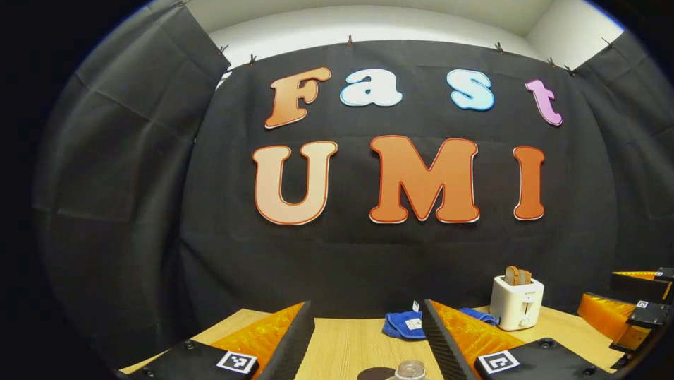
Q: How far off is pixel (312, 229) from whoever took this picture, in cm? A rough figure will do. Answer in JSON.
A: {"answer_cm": 69}
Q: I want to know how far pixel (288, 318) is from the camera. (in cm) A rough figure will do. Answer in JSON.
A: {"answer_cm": 11}
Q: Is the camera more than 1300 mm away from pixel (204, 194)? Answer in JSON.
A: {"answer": false}
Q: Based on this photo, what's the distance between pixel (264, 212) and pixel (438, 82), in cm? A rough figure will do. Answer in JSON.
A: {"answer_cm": 85}
